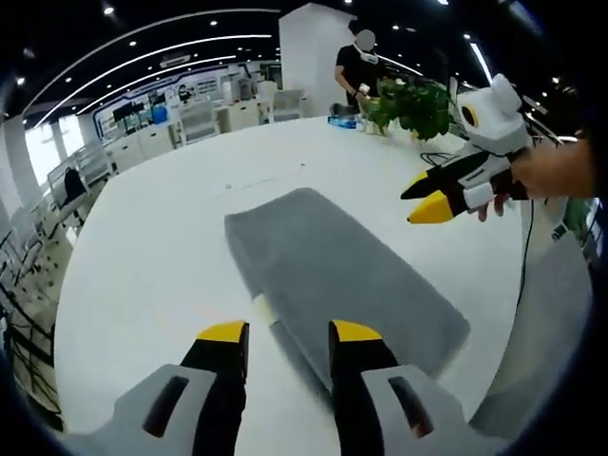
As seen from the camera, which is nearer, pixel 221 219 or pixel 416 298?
pixel 416 298

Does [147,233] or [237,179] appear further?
[237,179]

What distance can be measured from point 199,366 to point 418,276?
0.251 meters

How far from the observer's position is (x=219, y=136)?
833mm

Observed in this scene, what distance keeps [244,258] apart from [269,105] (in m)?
2.706

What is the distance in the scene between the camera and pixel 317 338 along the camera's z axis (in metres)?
0.181

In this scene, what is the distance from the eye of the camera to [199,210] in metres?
0.373

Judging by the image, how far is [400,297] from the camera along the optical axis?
20.3cm

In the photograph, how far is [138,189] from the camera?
48.5 cm

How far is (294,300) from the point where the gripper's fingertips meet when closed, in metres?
0.096

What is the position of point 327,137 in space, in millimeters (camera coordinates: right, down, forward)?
(119, -372, 728)

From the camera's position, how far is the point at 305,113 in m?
2.777

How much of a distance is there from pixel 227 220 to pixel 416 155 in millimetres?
703

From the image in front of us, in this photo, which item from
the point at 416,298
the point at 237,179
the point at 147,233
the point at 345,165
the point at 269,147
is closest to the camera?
the point at 416,298

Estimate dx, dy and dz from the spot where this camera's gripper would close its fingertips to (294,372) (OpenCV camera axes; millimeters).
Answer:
(0, 88, 40)

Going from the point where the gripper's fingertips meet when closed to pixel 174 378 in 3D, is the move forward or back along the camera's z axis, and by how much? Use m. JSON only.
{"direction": "back", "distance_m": 0.077}

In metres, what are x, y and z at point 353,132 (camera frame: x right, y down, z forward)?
(0.258, -0.452, 0.815)

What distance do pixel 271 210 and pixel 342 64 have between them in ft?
5.518

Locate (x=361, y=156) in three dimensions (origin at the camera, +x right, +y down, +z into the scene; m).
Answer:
(0.199, -0.234, 0.572)

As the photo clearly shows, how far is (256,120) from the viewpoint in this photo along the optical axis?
2388mm

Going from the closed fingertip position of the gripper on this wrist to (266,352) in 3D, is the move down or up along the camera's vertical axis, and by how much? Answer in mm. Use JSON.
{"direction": "down", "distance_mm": 74}

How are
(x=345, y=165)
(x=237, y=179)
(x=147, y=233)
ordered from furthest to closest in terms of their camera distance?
(x=345, y=165) → (x=237, y=179) → (x=147, y=233)

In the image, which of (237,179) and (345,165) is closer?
(237,179)

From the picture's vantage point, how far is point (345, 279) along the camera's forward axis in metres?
0.233

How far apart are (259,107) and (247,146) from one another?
2.235 m

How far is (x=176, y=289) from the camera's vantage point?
9.23 inches
